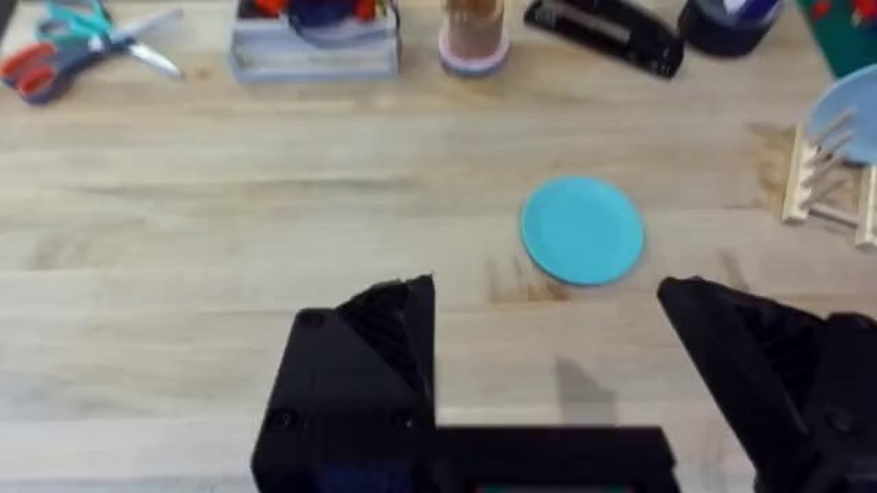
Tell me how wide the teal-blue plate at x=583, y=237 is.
115 millimetres.

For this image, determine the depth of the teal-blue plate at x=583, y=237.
476 millimetres.

